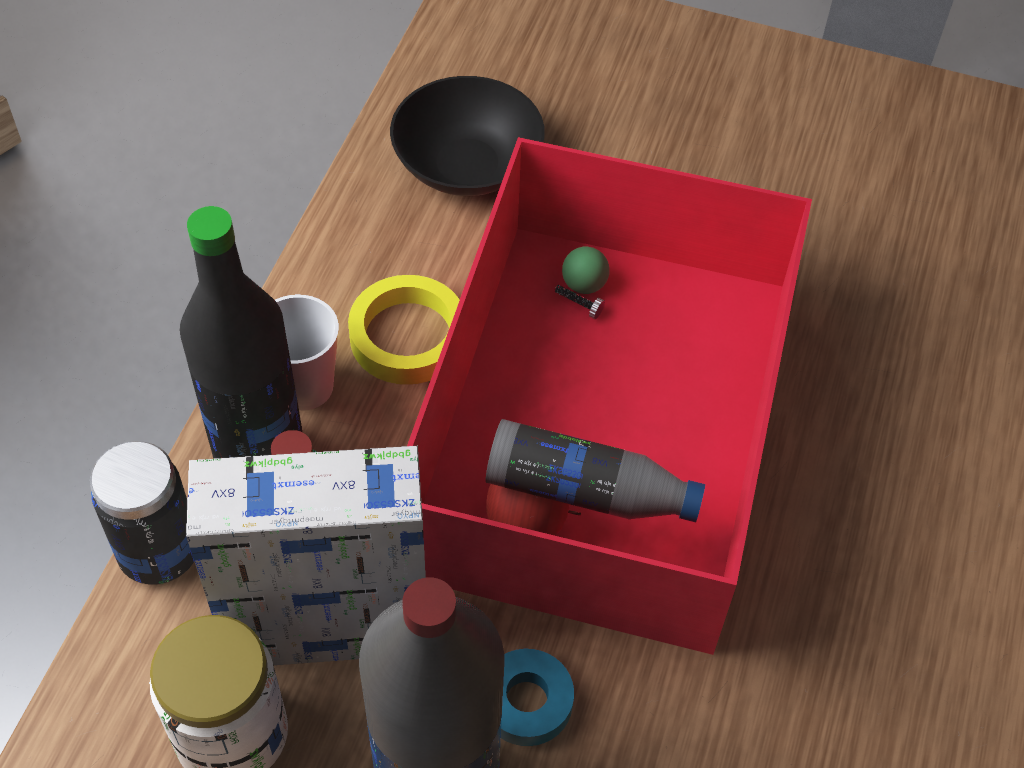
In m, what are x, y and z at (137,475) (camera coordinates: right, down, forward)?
(-0.277, 0.068, 1.088)

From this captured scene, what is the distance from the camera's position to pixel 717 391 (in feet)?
4.216

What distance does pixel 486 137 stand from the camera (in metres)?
1.447

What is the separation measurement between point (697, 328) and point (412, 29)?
472 millimetres

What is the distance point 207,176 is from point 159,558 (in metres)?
1.544

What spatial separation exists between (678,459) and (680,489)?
141 mm

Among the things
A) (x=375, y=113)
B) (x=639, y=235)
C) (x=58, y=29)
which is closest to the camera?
(x=639, y=235)

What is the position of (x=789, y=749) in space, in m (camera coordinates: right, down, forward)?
(0.208, 0.275, 1.105)

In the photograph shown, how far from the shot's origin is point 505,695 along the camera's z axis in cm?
110.4

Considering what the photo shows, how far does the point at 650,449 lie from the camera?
124.9 centimetres

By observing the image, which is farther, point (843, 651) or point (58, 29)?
point (58, 29)

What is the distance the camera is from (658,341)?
1.314 metres

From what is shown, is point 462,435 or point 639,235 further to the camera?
point 639,235

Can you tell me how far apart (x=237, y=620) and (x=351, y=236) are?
470mm

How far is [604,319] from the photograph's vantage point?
132.6cm

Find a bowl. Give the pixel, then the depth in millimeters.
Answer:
(463, 132), 1450 millimeters

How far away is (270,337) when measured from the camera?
107.1 cm

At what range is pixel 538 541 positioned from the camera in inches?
42.21
